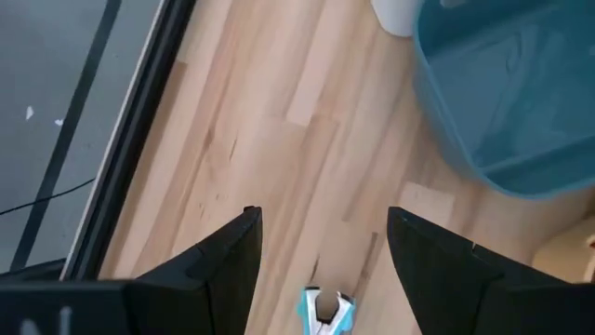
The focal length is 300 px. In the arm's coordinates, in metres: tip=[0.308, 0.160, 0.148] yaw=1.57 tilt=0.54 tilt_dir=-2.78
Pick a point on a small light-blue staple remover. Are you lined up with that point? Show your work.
Small light-blue staple remover: pixel (324, 310)
Spot straight below the gripper: (350, 219)
Error right in the image ≈ -0.024 m
Error up in the image ≈ -0.079 m
Image right, in the arm's axes = (cos(yaw), sin(yaw)) = (cos(1.57), sin(1.57)) = (0.001, 1.000)
Image up, in the arm's axes = (-sin(yaw), cos(yaw)) = (-1.000, 0.001)
Move = error right * image right + error up * image up = -0.024 * (0.001, 1.000) + (-0.079) * (-1.000, 0.001) = (0.079, -0.024) m
Target = tip + move = (0.308, 0.160) + (0.079, -0.024) = (0.387, 0.136) m
Length of the move = sqrt(0.079^2 + (-0.024)^2) = 0.083 m
Lined up (within 0.02 m)? 0.083 >= 0.02, so no
